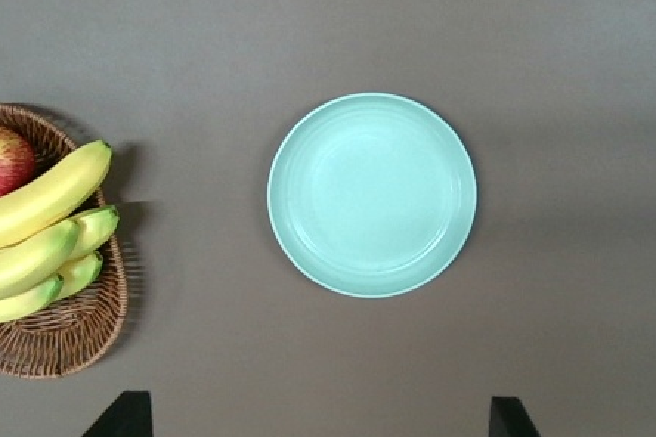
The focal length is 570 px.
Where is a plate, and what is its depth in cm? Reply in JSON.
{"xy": [371, 195], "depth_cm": 56.4}
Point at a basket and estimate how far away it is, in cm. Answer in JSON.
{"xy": [43, 347], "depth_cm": 59.0}
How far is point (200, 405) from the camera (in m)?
0.621
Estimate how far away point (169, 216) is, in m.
0.576
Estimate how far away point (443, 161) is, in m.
0.553
